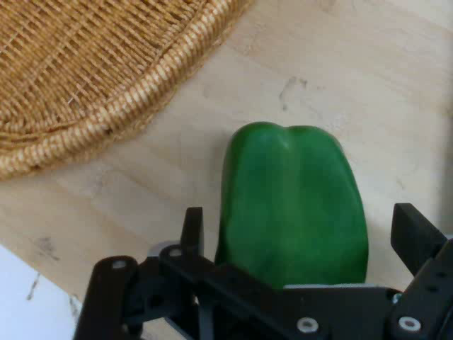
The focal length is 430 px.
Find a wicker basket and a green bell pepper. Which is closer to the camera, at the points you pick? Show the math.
Wicker basket: at (85, 70), depth ≈ 25.2 cm
Green bell pepper: at (294, 205), depth ≈ 17.2 cm
Depths: 17.2 < 25.2
Closer to the camera: green bell pepper
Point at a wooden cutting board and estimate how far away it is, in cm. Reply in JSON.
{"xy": [354, 70], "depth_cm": 24.3}
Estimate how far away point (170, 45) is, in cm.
24.8
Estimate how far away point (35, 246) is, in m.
0.233
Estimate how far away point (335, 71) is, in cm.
24.4
